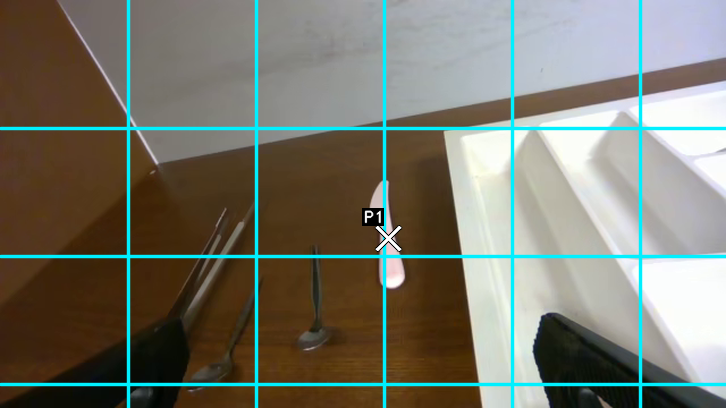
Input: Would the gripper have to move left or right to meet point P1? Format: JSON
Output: {"answer": "right"}
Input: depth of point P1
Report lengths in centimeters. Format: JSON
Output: {"answer_cm": 35.4}
